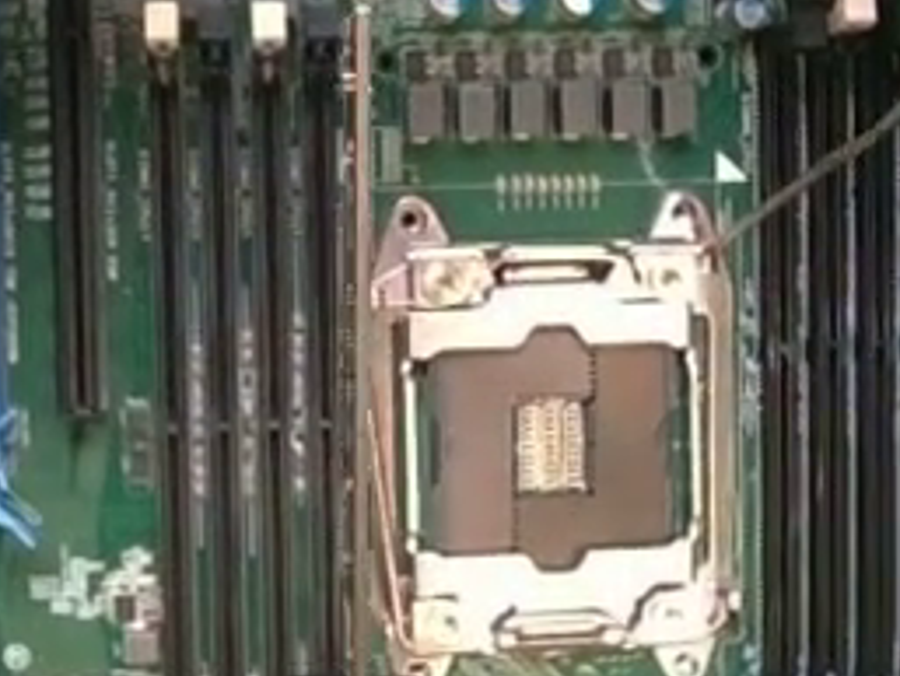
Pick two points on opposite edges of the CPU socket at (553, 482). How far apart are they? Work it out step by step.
True span ≈ 8.4 cm
Edge pixels: (551, 248), (556, 651)
Apparent span = √((556 - 551)² + (651 - 248)²) = 403 px
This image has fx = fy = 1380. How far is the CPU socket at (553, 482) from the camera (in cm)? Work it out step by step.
Distance = focal length · true span / apparent span = 1380 · 8.4 / 403 = 28.8 cm
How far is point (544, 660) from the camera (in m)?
0.290
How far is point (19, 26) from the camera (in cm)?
28.2
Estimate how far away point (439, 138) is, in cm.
28.6
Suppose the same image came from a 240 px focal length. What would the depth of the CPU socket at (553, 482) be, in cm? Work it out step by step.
Distance = focal length · true span / apparent span = 240 · 8.4 / 403 = 5.0 cm
